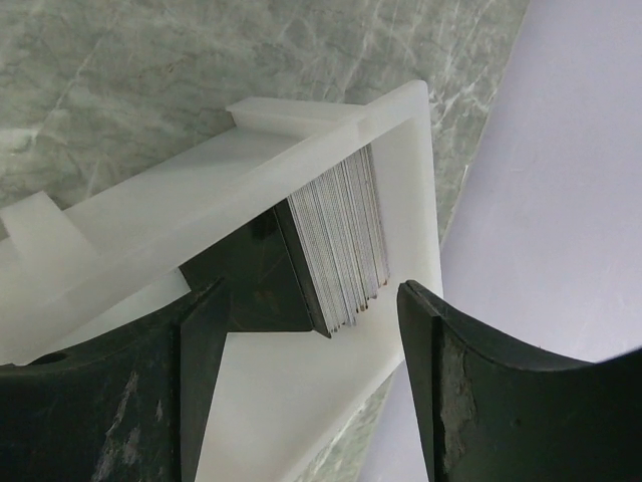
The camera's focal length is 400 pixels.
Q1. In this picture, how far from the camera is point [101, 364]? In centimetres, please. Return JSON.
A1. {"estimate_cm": 7.1}

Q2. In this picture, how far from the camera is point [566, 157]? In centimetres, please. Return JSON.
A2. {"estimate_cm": 34.7}

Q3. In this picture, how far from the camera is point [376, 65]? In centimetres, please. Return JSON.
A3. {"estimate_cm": 22.9}

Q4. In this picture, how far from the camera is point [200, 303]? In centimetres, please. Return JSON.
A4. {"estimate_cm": 11.7}

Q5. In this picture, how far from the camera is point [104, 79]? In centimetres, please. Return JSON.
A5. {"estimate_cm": 14.0}

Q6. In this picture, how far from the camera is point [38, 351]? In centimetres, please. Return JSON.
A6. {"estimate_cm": 8.0}

